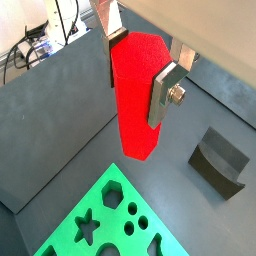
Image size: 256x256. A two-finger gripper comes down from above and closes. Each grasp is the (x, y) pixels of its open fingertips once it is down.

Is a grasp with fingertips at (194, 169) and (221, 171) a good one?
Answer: Yes

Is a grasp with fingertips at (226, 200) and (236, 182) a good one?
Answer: No

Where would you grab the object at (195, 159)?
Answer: [[199, 174], [208, 154]]

